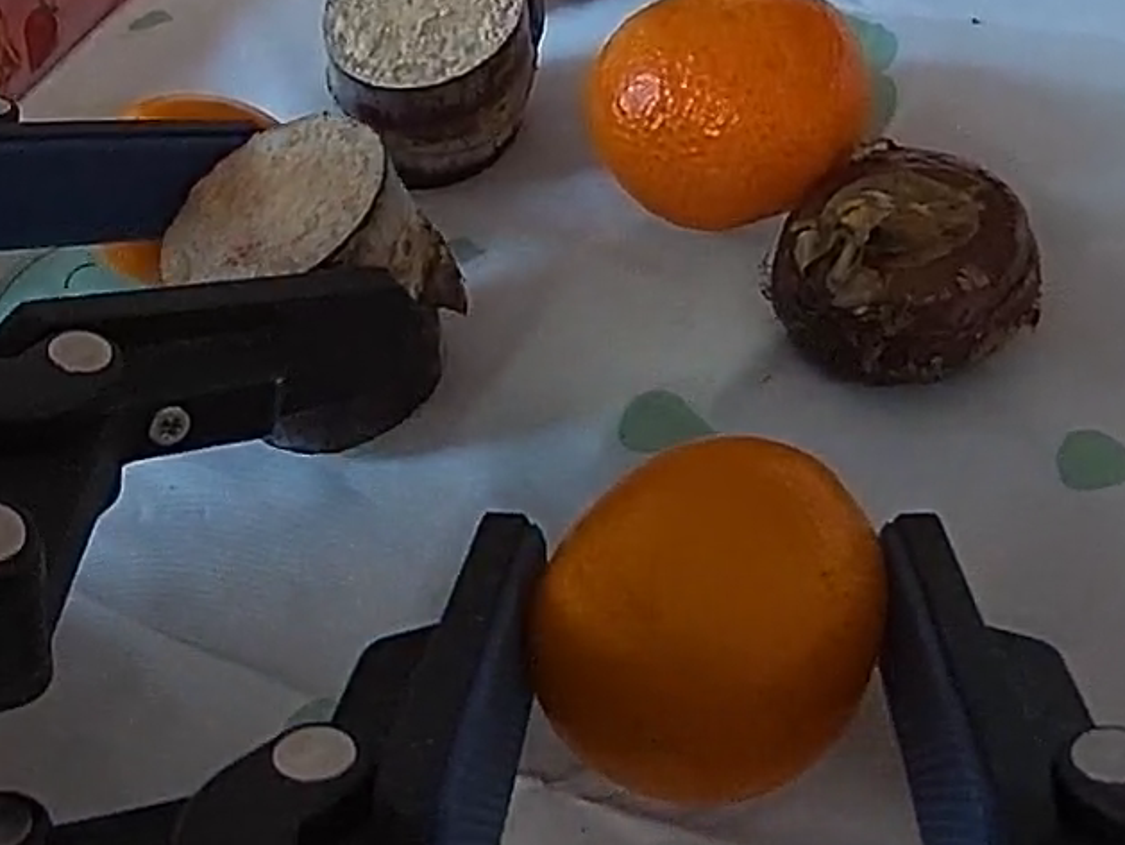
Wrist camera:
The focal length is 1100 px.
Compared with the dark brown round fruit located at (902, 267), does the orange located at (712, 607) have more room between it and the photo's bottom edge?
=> No.
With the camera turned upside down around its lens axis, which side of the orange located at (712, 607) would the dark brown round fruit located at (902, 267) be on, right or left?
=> Left.
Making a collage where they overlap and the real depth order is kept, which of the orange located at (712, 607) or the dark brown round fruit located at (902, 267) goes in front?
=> The orange.
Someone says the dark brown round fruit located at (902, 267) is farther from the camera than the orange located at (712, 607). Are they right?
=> Yes.
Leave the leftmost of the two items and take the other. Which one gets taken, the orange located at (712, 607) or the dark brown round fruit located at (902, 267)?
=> The dark brown round fruit.
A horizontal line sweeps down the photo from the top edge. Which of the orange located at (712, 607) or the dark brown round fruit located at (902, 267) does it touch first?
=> The dark brown round fruit.
